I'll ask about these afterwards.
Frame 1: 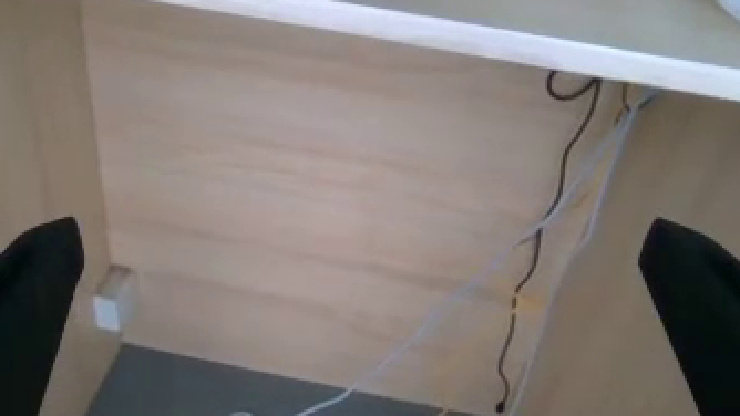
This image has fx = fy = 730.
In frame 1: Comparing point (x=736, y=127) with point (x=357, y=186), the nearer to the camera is point (x=736, y=127).
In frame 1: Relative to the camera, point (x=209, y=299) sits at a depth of 114.9 centimetres.
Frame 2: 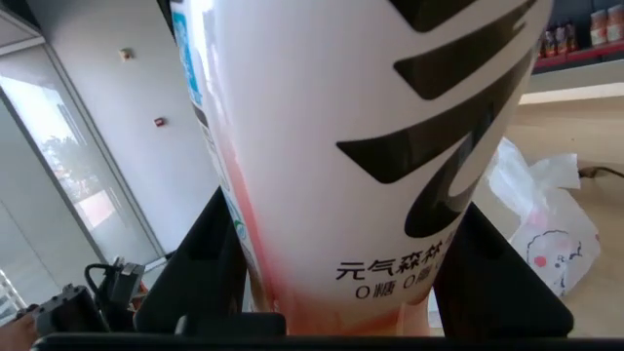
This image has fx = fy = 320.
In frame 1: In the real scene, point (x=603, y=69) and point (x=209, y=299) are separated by 87.1 centimetres, point to point.
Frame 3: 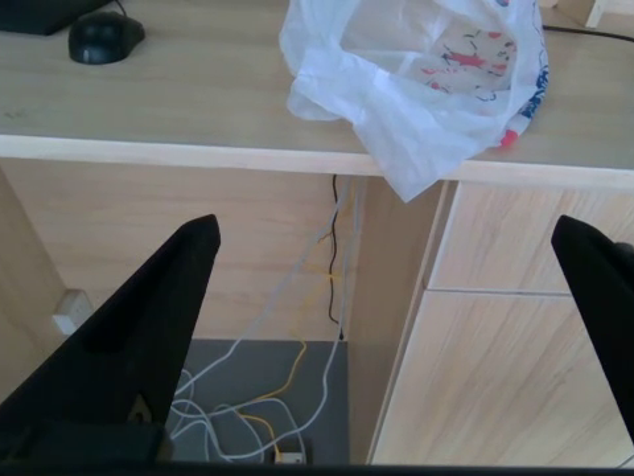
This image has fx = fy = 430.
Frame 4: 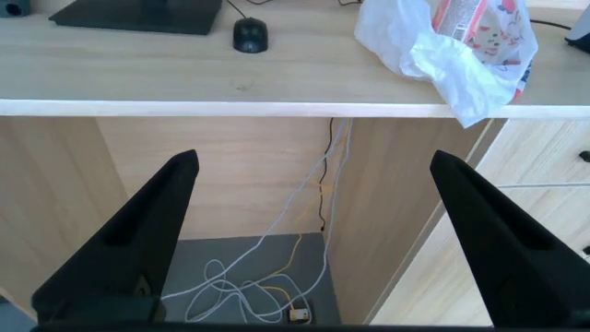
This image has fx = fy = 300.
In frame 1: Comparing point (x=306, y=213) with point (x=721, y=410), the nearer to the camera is point (x=721, y=410).
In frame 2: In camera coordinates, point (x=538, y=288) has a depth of 7.3 centimetres.
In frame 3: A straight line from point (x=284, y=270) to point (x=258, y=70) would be 63.1 centimetres long.
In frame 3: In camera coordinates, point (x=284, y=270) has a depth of 99.1 centimetres.
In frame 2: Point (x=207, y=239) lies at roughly 8.9 centimetres from the camera.
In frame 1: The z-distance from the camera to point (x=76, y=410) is 111.1 centimetres.
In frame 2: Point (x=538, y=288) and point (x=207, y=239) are 8.3 centimetres apart.
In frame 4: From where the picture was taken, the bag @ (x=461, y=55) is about 28.6 centimetres away.
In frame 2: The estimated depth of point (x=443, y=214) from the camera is 6.9 centimetres.
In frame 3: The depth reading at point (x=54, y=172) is 84.5 centimetres.
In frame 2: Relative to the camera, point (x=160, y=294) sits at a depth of 7.2 centimetres.
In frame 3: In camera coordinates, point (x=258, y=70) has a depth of 40.3 centimetres.
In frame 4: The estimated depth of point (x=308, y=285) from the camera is 106.0 centimetres.
